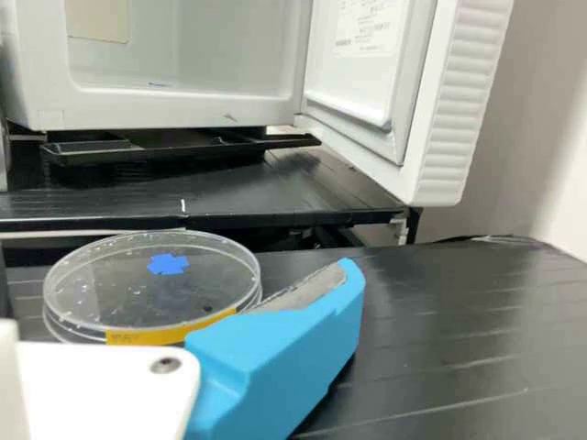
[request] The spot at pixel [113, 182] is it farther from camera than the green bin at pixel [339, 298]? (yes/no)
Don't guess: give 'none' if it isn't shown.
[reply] none
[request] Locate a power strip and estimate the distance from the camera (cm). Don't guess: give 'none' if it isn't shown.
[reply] none
